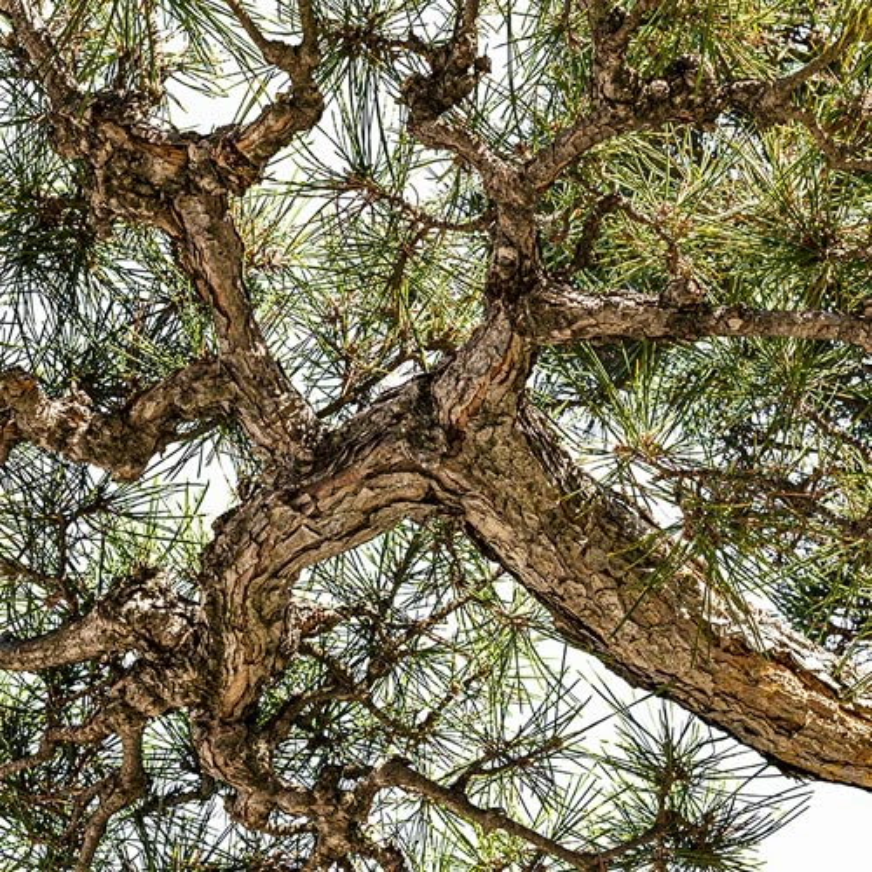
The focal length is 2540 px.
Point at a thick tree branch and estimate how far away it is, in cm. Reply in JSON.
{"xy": [309, 536], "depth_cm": 296.7}
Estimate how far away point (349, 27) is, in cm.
296.7
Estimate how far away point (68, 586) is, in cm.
326.8
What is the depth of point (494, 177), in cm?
282.5
